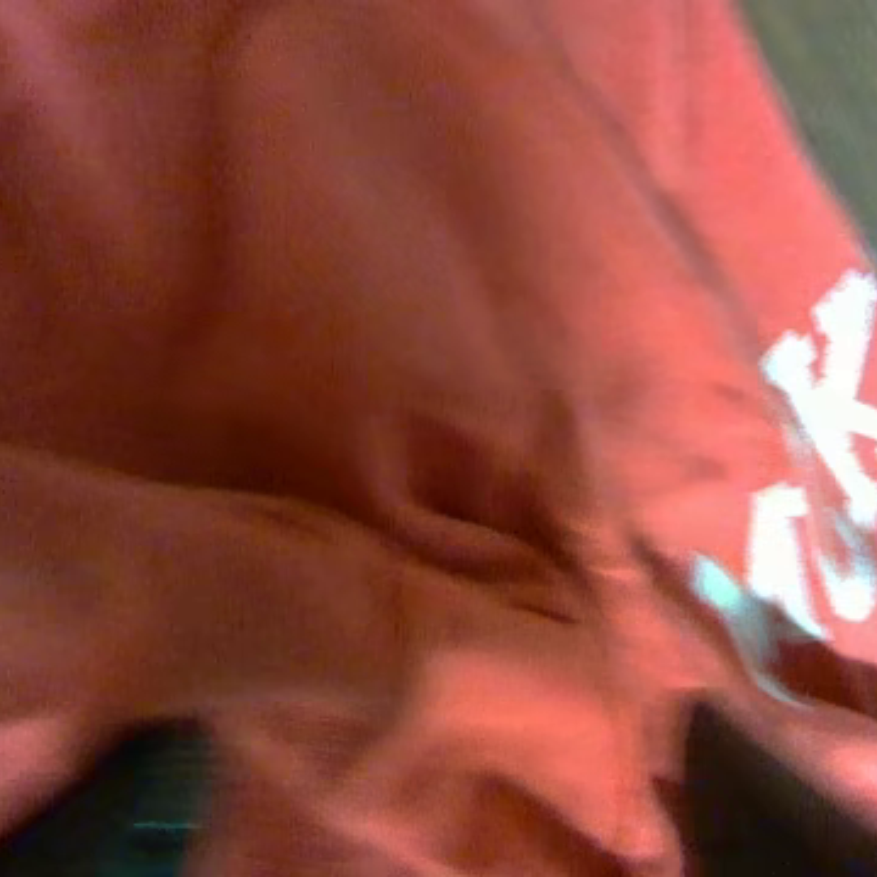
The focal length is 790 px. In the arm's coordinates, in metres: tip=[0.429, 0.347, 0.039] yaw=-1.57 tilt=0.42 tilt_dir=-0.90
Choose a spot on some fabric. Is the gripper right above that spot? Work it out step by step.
Fabric: at (232, 412)
Spot straight below the gripper: (367, 620)
Gap right in the picture ≈ -0.020 m
Gap up in the picture ≈ 0.034 m
Picture right, in the arm's axes = (cos(yaw), sin(yaw)) = (cos(-1.57), sin(-1.57)) = (0.001, -1.000)
Picture up, in the arm's axes = (-sin(yaw), cos(yaw)) = (1.000, 0.001)
Move = gap right × picture right + gap up × picture up = -0.020 × (0.001, -1.000) + 0.034 × (1.000, 0.001) = (0.034, 0.020) m
Target = tip + move = (0.429, 0.347) + (0.034, 0.020) = (0.463, 0.367) m
Length of the move = √(0.034² + 0.020²) = 0.039 m
Lined up (within 0.02 m)? 0.039 ≥ 0.02, so no
